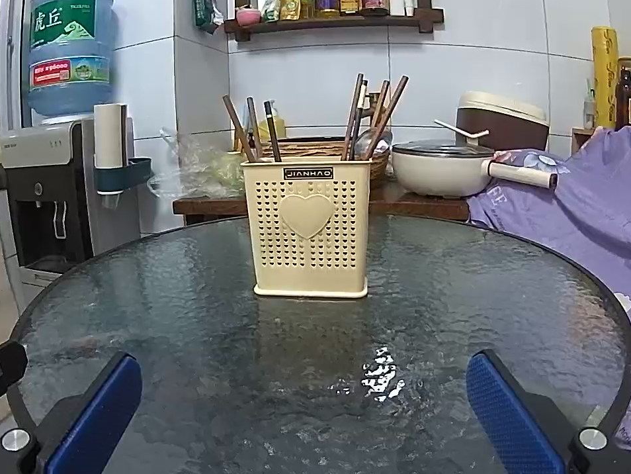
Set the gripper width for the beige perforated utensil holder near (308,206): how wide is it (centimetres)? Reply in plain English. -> The beige perforated utensil holder near (308,206) is approximately 13.2 centimetres in width.
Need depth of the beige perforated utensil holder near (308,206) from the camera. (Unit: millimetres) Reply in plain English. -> In this image, the depth of the beige perforated utensil holder near (308,206) is roughly 441 millimetres.
